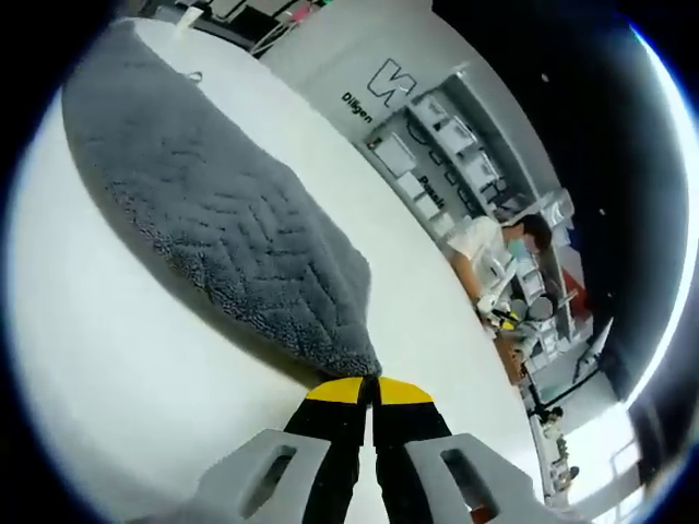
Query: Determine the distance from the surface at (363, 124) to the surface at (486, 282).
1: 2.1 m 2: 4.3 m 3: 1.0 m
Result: 1
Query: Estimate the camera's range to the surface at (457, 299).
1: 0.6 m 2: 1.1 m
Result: 1
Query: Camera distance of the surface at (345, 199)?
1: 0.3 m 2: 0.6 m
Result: 1
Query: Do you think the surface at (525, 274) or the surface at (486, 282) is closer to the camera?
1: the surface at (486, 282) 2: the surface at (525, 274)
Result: 1
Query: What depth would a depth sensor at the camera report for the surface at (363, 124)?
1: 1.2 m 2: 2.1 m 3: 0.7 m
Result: 2
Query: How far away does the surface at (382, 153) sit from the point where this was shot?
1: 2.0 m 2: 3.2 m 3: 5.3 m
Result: 1
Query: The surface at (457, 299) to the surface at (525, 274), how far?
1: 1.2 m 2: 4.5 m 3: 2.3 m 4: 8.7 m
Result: 3
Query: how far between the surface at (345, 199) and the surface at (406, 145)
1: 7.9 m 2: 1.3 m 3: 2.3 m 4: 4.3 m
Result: 3
